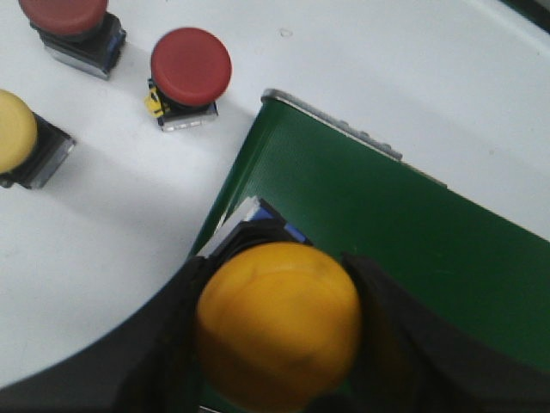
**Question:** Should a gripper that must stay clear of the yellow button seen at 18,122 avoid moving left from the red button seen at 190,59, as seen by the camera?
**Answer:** Yes

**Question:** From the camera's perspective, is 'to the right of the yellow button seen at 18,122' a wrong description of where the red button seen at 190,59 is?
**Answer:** No

